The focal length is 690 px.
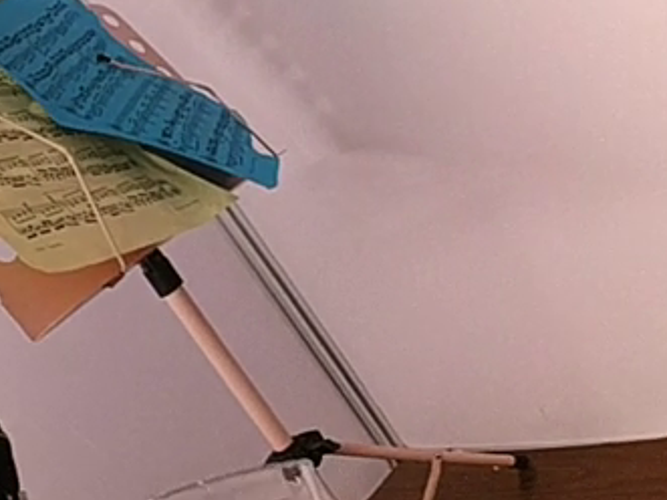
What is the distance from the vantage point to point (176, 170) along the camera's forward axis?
0.54 meters

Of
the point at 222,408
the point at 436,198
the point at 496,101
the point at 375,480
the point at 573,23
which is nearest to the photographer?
the point at 573,23

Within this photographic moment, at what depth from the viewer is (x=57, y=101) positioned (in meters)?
0.50

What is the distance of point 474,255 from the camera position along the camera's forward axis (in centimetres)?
73.9

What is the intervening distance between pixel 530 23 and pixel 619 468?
17.80 inches

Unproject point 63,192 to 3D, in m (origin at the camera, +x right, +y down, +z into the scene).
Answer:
(-0.183, -0.040, 0.439)

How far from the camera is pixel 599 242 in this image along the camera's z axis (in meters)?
0.62

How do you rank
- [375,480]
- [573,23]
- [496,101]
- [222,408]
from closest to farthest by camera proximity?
[573,23] < [496,101] < [222,408] < [375,480]

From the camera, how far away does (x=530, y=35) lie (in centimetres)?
56.4

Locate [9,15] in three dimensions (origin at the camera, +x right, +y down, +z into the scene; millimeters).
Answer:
(-274, -208, 523)

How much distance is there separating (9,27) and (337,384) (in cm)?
70.4

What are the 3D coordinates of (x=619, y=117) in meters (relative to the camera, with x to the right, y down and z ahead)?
(0.247, -0.112, 0.549)

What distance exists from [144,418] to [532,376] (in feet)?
1.60

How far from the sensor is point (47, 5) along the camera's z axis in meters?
0.58

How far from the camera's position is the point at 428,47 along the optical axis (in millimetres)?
639

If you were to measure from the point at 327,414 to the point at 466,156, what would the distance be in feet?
1.62

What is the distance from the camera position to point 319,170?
835mm

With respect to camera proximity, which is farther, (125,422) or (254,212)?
(254,212)

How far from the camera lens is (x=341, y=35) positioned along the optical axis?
0.70m

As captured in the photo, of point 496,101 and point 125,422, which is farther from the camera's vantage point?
point 125,422

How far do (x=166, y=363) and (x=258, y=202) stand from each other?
0.26 meters

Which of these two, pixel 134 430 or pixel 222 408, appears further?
pixel 222 408

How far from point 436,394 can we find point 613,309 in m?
0.32
